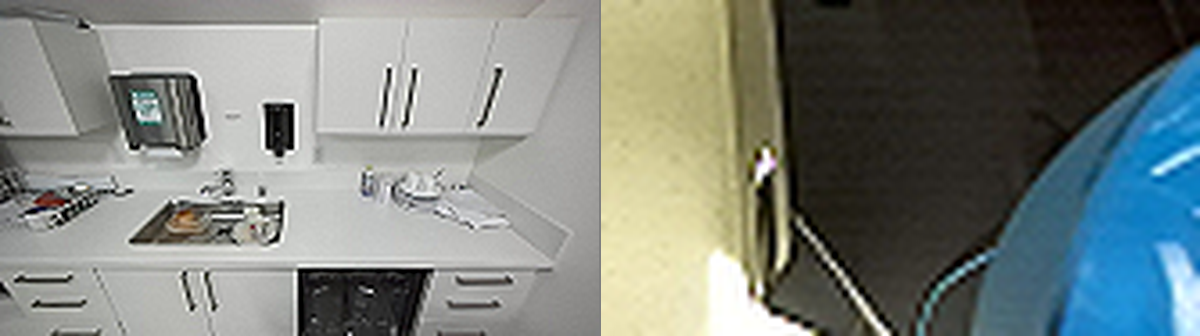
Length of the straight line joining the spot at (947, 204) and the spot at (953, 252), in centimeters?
3.5
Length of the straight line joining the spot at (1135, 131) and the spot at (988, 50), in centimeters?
39.0
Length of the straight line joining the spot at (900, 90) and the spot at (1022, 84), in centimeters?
10.5
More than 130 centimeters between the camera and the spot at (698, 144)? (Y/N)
N
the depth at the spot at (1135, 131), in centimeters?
13.0
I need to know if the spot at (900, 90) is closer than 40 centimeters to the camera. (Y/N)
N
